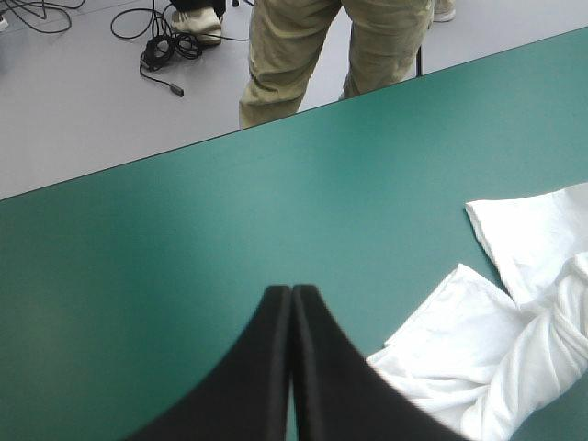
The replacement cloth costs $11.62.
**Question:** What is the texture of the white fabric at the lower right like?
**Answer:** Wrinkled and bunched up

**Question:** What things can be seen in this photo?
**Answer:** A green table, white cloth, a person's legs in khaki trousers, a black cable, a pale floor and a dark gripper part.

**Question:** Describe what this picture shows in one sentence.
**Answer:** White cloth lies crumpled on a dark green tabletop, with a person in khaki trousers at the far side and a black cable on the floor.

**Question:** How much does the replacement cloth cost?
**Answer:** $11.62

**Question:** Find the distance between pixel (307, 413) and the point at pixel (496, 341).
**Answer:** As the crow flies, pixel (307, 413) to the point at pixel (496, 341) is 42.4 cm.

